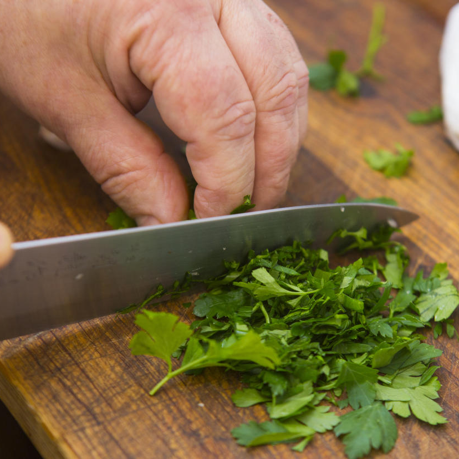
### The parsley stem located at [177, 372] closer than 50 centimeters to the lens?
Yes

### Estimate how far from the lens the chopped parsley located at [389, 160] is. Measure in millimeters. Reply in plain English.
In this image, the depth of the chopped parsley located at [389, 160] is roughly 311 millimeters.

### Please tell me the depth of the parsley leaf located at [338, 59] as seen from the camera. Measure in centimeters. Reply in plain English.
The parsley leaf located at [338, 59] lies at roughly 34.6 centimeters from the camera.

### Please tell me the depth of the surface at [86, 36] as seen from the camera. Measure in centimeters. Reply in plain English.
In camera coordinates, the surface at [86, 36] has a depth of 23.6 centimeters.

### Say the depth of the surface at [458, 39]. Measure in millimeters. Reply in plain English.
The distance from the camera to the surface at [458, 39] is 329 millimeters.

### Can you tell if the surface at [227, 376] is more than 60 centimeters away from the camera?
No

